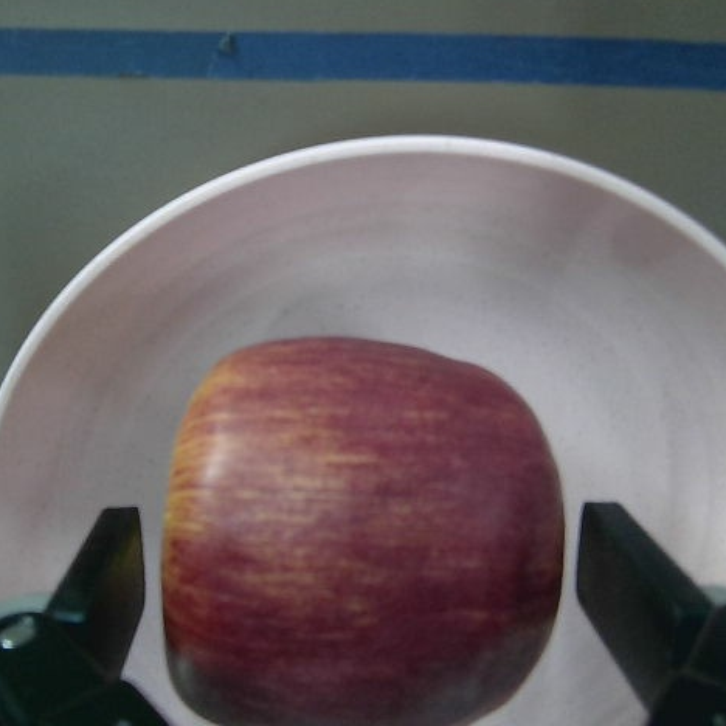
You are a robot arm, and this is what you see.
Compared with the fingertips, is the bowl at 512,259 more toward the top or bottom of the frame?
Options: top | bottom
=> top
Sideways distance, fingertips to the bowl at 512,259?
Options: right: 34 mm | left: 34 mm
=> right: 34 mm
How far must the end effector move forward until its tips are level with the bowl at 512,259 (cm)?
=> 1.4 cm
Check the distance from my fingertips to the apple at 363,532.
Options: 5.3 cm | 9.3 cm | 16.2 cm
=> 5.3 cm
